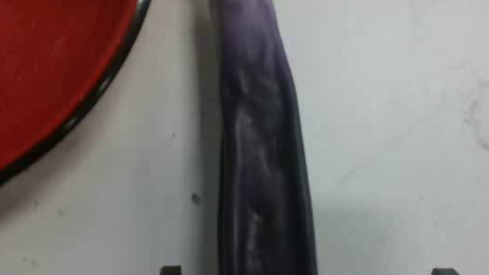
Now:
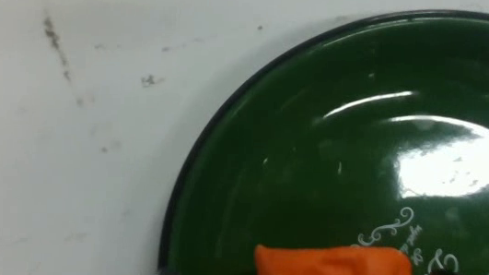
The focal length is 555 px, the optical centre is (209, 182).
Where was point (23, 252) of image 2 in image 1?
out of view
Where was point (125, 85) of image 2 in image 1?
out of view
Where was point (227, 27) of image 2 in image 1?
out of view
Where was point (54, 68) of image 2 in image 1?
out of view
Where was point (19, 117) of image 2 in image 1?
out of view
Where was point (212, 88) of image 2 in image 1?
out of view
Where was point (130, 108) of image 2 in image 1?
out of view
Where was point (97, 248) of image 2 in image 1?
out of view
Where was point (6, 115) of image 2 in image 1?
out of view
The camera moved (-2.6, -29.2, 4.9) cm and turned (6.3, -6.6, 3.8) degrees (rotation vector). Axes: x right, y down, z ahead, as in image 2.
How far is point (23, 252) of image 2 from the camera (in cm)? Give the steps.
Same point in image 1: out of view, so can't triangulate
Depth ≈ 27.3 cm
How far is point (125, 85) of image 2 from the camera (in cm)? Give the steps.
Same point in image 1: out of view, so can't triangulate
Depth ≈ 28.9 cm
